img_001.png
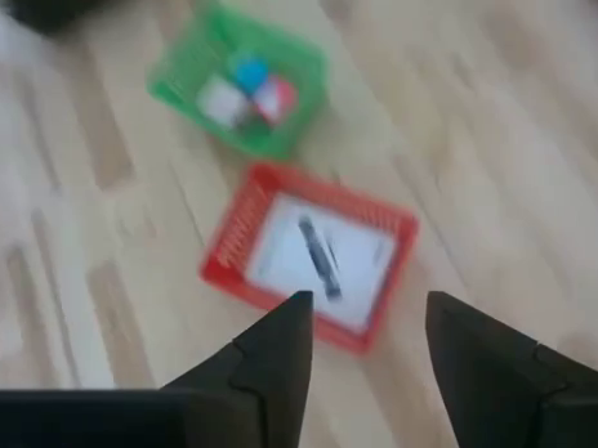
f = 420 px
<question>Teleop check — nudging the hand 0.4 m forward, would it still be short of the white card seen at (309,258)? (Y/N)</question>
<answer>N</answer>
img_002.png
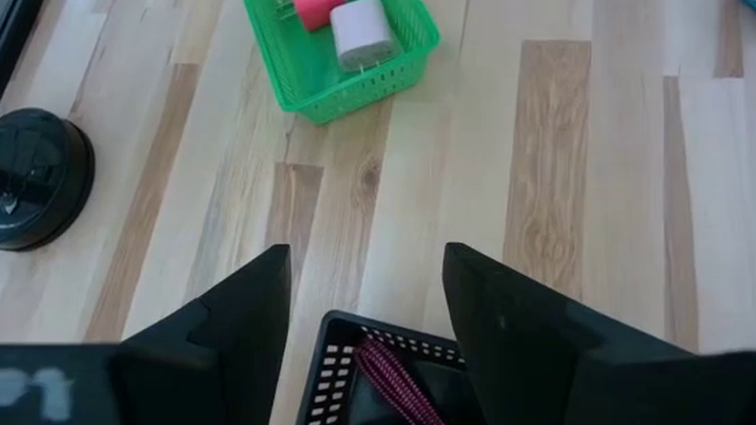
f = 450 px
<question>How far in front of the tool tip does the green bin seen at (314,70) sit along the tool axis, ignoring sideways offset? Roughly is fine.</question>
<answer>In the pointing direction, the distance still to close between the jaws and the green bin seen at (314,70) is 0.28 m.</answer>
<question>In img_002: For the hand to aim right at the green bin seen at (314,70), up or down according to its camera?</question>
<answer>Judging by the wrist camera, the tool tip reaches alignment with the green bin seen at (314,70) by moving up.</answer>
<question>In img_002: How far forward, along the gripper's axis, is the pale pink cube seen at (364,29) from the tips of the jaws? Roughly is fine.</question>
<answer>Looking down the gripper's axis, the fingertips are behind the pale pink cube seen at (364,29) by 0.25 m.</answer>
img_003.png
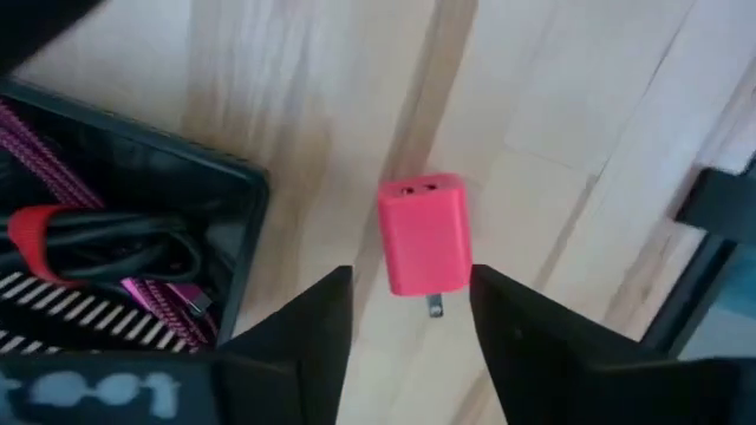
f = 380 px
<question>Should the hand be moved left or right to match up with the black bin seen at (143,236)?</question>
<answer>To grasp the black bin seen at (143,236), the jaws have to slide left.</answer>
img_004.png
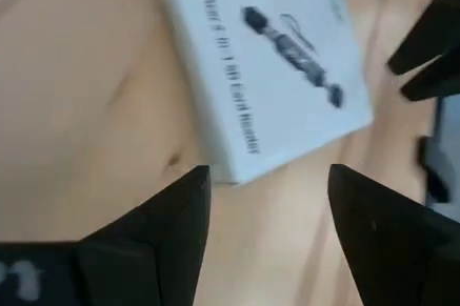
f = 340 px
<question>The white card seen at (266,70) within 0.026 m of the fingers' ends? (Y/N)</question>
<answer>N</answer>
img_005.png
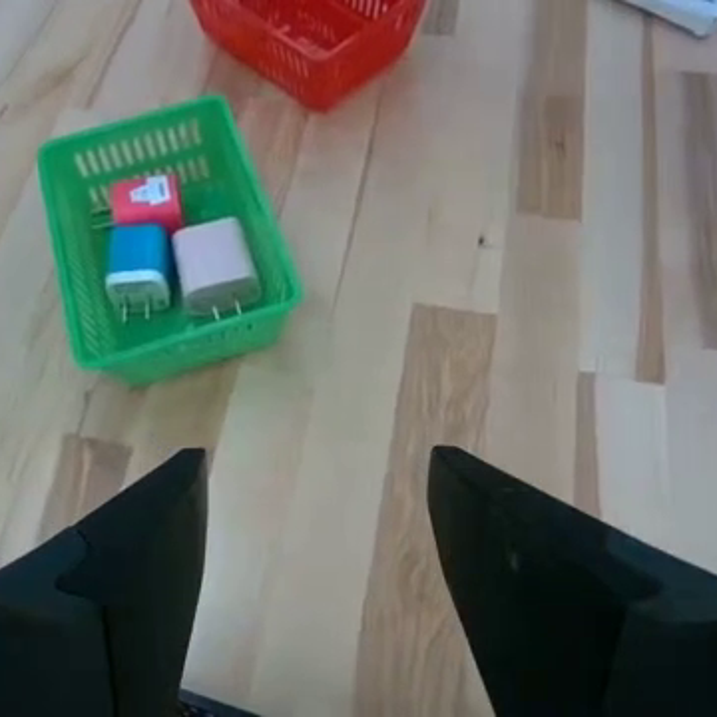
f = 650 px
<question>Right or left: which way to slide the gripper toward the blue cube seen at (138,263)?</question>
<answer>The side of the gripper that the blue cube seen at (138,263) is on is the left.</answer>
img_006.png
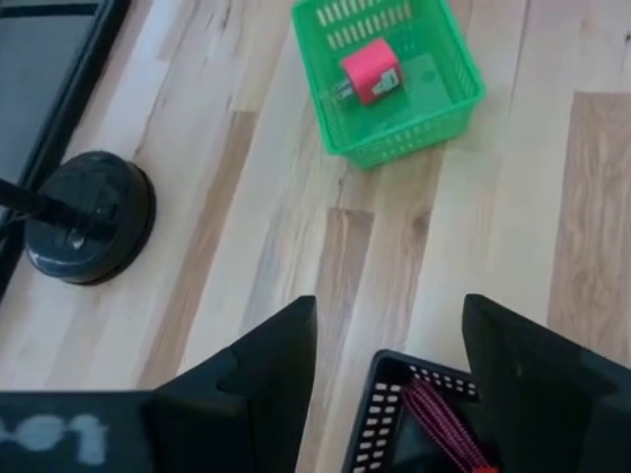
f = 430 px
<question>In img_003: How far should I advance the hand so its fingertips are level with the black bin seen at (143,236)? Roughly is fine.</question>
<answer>The black bin seen at (143,236) lies ahead of the gripper tips, along the gripper axis, by 0.03 m.</answer>
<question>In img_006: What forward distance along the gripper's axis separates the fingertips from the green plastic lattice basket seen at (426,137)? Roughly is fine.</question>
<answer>The gripper's remaining advance to be level with the green plastic lattice basket seen at (426,137) is 0.23 m.</answer>
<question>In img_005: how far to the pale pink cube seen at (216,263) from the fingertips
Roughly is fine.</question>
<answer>Distance from the claw tips to the pale pink cube seen at (216,263) is estimated at 0.26 m.</answer>
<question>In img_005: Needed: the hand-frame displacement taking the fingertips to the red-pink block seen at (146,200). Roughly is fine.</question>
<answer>Your fingertips get to the red-pink block seen at (146,200) if you move the hand 0.08 m left, 0.02 m up and 0.29 m forward.</answer>
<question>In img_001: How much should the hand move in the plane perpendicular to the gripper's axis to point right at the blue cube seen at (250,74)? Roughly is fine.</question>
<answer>Lining up the fingers on the blue cube seen at (250,74) means moving them 0.09 m left and 0.06 m up.</answer>
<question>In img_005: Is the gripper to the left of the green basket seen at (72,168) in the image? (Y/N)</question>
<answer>N</answer>
